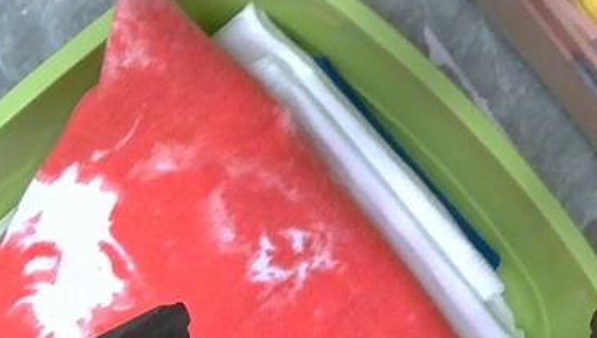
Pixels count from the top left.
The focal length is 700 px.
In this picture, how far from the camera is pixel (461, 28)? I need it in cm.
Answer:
36.5 cm
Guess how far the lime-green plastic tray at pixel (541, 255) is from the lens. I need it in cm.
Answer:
31.2 cm
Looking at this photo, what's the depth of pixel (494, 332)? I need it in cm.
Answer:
32.5 cm
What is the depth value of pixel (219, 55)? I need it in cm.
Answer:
28.9 cm
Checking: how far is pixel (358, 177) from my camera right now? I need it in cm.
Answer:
32.1 cm
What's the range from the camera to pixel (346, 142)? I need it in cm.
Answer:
32.2 cm
